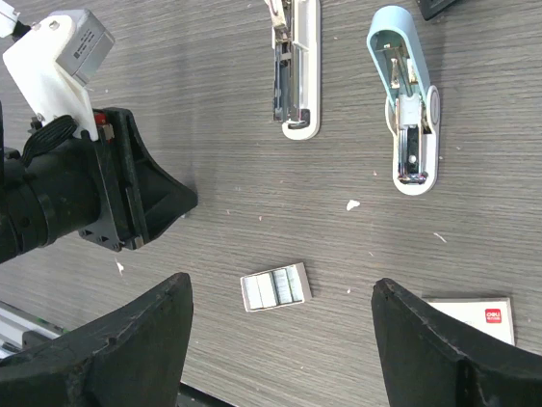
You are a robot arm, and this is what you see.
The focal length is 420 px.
**How far to the left or right of where the gripper is pointing is the small white box near x=272, y=288? Round it.**
1 cm to the left

**Camera view: the pale blue-teal stapler near x=412, y=101 left or right of the gripper?**
Right

**would 5 cm of forward travel leave the gripper short of the small white box near x=272, y=288
Return a boolean.**
True

**What is the depth value of the pale blue-teal stapler near x=412, y=101? Round it.**
25 cm

